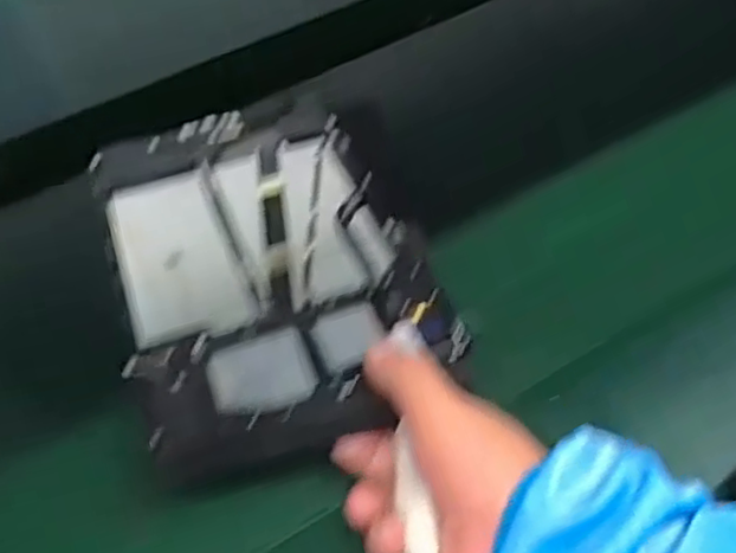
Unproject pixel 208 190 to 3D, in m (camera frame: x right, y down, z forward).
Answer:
(-0.092, -0.050, 0.471)

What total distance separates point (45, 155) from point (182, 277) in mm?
202

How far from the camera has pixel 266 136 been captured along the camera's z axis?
20.05 inches

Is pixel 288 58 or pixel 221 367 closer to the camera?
pixel 221 367

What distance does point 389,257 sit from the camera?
16.45 inches

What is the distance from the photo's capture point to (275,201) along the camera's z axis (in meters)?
0.47

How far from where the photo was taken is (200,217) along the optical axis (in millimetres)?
454

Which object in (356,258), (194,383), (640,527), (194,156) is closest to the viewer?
(640,527)

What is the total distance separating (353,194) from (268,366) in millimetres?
125

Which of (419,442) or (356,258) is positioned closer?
(419,442)

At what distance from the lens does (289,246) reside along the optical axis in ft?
1.43

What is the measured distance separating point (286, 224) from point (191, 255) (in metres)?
0.06

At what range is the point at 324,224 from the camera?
44.4 cm

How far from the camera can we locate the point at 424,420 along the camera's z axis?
0.33 m

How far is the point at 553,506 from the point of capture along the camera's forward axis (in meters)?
0.28

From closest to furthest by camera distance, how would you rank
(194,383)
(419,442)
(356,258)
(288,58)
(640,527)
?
(640,527), (419,442), (194,383), (356,258), (288,58)

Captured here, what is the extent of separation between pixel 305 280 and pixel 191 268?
6.1 cm

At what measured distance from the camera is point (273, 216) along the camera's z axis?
45.5cm

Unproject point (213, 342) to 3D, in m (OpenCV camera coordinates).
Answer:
(-0.074, 0.032, 0.388)

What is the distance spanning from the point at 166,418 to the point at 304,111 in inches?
9.64

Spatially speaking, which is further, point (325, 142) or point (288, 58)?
point (288, 58)

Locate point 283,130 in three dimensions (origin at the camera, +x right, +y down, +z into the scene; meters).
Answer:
(-0.053, -0.092, 0.513)
